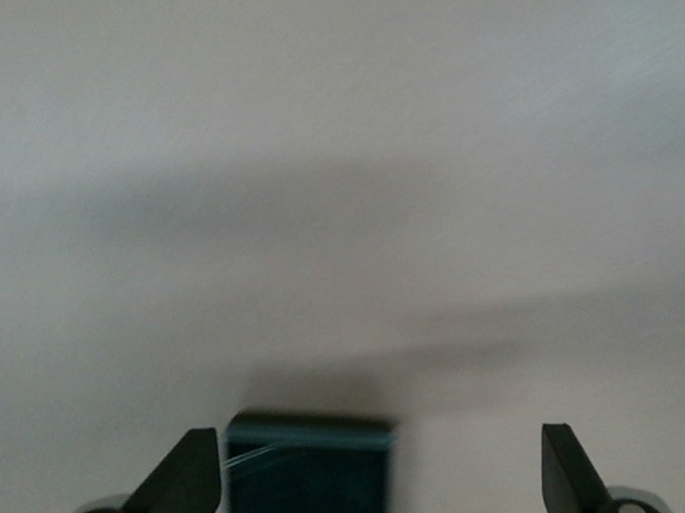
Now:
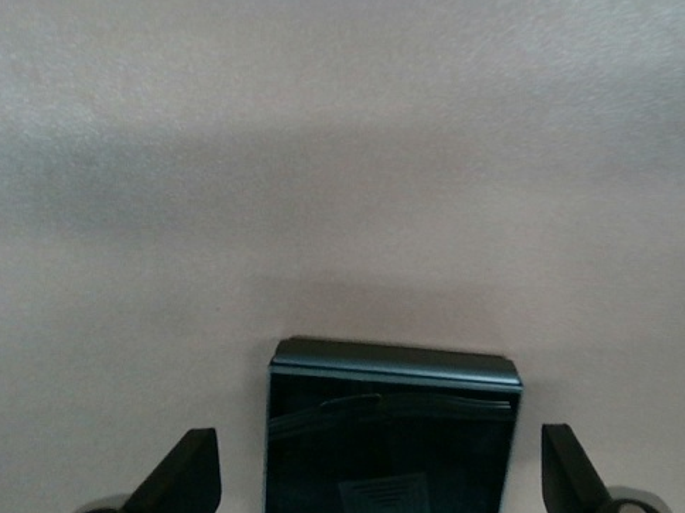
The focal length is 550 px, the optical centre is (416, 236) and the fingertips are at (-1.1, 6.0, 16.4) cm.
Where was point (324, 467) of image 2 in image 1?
[267, 500]
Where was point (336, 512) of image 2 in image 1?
out of view
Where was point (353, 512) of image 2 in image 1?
out of view
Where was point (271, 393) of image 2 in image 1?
[227, 449]
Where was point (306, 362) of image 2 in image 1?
[253, 432]
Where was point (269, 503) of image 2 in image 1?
out of view
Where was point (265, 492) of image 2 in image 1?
out of view
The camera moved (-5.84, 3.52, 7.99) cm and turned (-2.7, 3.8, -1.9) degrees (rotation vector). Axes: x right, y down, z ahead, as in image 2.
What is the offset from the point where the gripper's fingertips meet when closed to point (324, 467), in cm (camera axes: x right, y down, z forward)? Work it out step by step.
Match in image 1: (267, 500)
Lens distortion: small
With the camera's turn undone = (267, 500) rotated by (2.7, -3.8, 1.9) degrees = (222, 468)
Parallax in x = 222 − 324 = -102 px
Pixels from centre = 222 − 416 = -194 px
Depth = (focal length × move right − pixels from centre × move ahead) / parallax = (550 × (-5.84) − (-194) × 7.99) / (-102) = (-3212 − (-1550.06)) / (-102) = -1661.94 / (-102) = 16.3 cm
Right of the camera = (x − centre x) × depth / focal length = (324 − 416) × 16.3 / 550 = -2.7 cm
Down from the camera = (y − centre y) × depth / focal length = (467 − 236) × 16.3 / 550 = 6.8 cm
From the fingertips = (right, down, depth) − fingertips = (-2.7, 6.8, 16.3) − (-1.1, 6.0, 16.4) = (-1.6, 0.8, -0.1) cm
Would closing now pinch that exact spot? yes
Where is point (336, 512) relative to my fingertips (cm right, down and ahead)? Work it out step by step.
Match in image 1: out of view, so can't triangulate
Depth ≈ 16.3 cm
Right of the camera = (x − centre x) × depth / focal length = (336 − 416) × 16.3 / 550 = -2.4 cm
Down from the camera = (y − centre y) × depth / focal length = (512 − 236) × 16.3 / 550 = 8.2 cm
From the fingertips = (right, down, depth) − fingertips = (-2.4, 8.2, 16.3) − (-1.1, 6.0, 16.4) = (-1.3, 2.2, -0.1) cm
Would closing now pinch that exact spot? no
